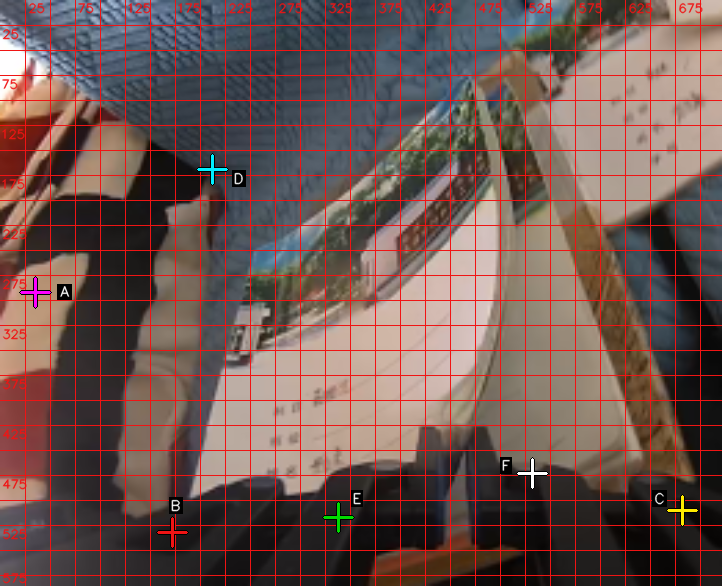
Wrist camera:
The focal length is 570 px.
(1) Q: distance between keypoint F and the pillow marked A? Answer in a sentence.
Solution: The straight-line distance between keypoint F and the pillow marked A is 46.6 cm.
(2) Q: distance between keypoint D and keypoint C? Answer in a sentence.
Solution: The direct distance between keypoint D and keypoint C works out to 51.5 cm.
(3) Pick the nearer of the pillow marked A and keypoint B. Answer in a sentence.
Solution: Depth-wise, of the pillow marked A and keypoint B, the nearer is keypoint B.
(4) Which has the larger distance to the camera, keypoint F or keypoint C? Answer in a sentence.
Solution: Comparing how far keypoint F and keypoint C are from the camera, the farther is keypoint F.
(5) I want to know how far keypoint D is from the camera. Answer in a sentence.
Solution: Along the camera's viewing axis, keypoint D is 52.6 cm out.
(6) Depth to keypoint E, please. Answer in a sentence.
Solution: Keypoint E sits 8.1 cm from the camera.
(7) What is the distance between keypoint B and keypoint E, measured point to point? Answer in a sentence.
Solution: The Euclidean distance from keypoint B to keypoint E measures 2.6 cm.
